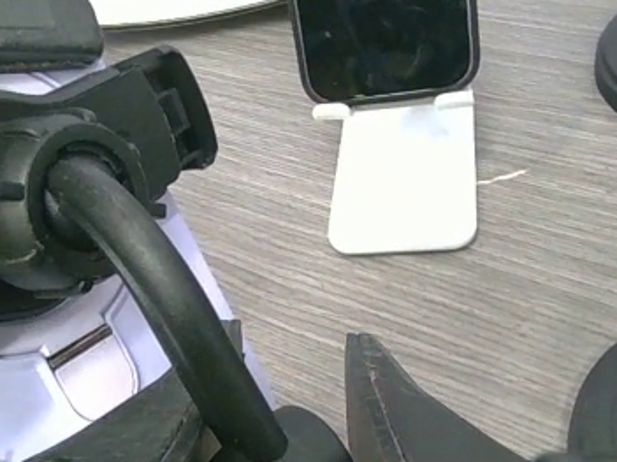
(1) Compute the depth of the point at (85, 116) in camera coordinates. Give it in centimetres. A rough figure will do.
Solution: The depth is 12 cm.
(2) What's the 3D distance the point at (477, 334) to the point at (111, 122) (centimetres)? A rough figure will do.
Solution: Looks like 18 cm.
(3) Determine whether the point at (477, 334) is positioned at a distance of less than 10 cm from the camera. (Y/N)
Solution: N
